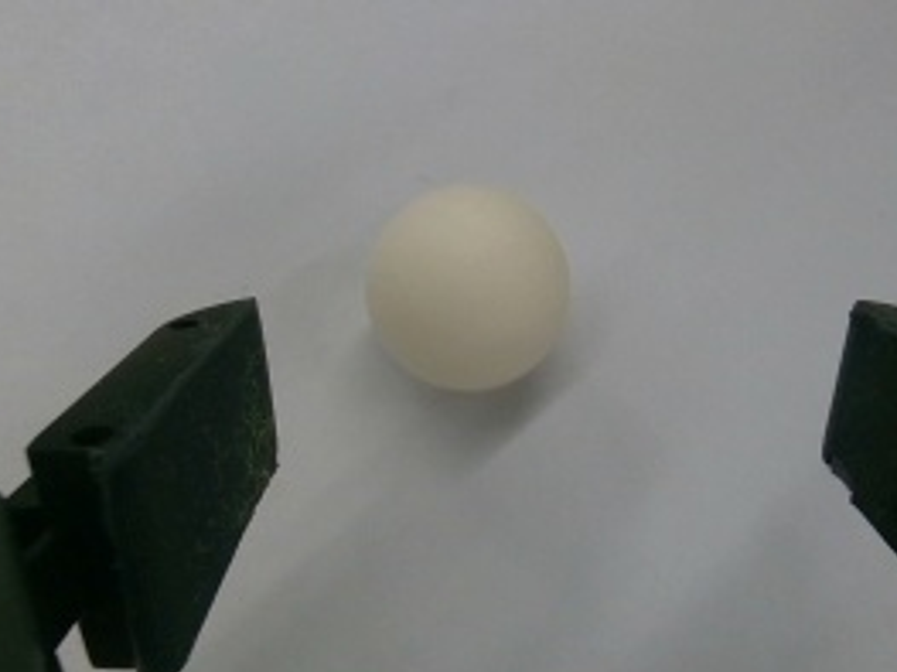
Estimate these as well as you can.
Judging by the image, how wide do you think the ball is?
1.5 inches
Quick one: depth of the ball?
5.1 inches
